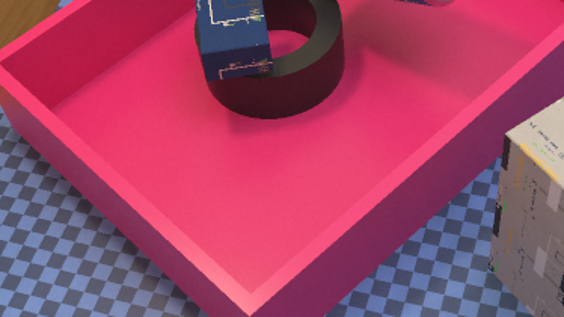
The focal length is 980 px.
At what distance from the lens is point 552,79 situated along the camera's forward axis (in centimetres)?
70.9

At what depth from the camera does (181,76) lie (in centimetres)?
79.8

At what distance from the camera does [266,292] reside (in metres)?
0.588

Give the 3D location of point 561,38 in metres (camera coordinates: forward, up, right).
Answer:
(0.683, 0.084, 0.196)

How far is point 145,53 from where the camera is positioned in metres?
0.817

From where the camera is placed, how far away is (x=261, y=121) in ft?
2.495

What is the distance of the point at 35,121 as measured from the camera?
2.302ft

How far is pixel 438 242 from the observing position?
0.682 m

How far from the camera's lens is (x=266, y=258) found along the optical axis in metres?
0.686

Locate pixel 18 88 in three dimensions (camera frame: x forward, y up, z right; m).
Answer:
(0.710, 0.050, -0.188)

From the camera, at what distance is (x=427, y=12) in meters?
0.811
